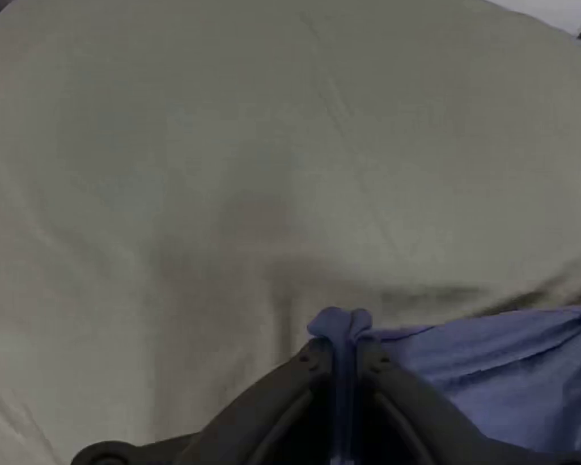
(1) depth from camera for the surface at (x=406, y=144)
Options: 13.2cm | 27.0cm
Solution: 27.0cm
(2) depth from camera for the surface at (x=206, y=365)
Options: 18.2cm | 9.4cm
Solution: 18.2cm
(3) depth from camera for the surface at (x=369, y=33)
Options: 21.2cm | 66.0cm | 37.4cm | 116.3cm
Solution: 37.4cm
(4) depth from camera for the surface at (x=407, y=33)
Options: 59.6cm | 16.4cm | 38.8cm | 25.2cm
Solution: 38.8cm
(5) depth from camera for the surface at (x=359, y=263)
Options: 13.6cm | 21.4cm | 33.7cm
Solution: 21.4cm
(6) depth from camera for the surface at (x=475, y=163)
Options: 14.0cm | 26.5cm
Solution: 26.5cm
